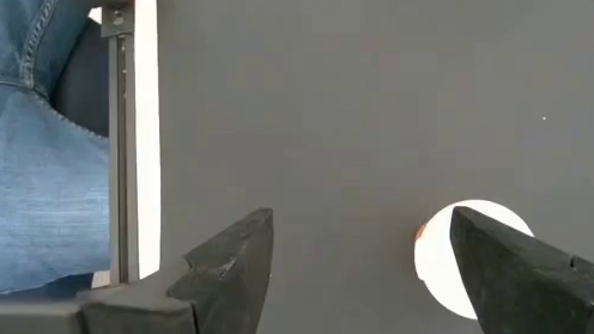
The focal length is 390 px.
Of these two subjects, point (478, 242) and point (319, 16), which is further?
point (319, 16)

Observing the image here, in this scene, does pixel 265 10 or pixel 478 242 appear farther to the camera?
pixel 265 10

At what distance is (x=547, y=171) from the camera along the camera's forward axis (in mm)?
206

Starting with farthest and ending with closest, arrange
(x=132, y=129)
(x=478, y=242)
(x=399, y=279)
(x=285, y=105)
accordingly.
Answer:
1. (x=132, y=129)
2. (x=285, y=105)
3. (x=399, y=279)
4. (x=478, y=242)

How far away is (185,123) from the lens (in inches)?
10.01

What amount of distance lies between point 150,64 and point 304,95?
0.110 metres

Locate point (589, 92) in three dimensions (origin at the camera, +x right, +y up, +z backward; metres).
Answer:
(0.167, 0.042, -0.206)

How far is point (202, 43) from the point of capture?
0.853ft

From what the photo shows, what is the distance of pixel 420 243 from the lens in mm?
154

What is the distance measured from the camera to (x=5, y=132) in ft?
1.425

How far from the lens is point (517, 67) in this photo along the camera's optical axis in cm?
21.7

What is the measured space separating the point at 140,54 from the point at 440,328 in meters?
0.254

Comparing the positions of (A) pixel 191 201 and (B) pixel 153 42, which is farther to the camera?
(B) pixel 153 42

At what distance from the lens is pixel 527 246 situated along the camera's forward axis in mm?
76

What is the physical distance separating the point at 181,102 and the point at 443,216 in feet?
0.592

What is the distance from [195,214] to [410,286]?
13.4 centimetres

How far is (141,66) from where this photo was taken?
0.876ft

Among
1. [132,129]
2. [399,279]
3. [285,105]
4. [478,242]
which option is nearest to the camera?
[478,242]

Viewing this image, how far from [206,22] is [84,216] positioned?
0.886 feet

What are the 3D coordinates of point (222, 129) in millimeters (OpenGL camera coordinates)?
(-47, 24, -248)

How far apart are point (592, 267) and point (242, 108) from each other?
0.685 feet

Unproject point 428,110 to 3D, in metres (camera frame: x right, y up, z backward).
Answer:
(0.078, 0.033, -0.224)

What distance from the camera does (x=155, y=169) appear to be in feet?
0.833
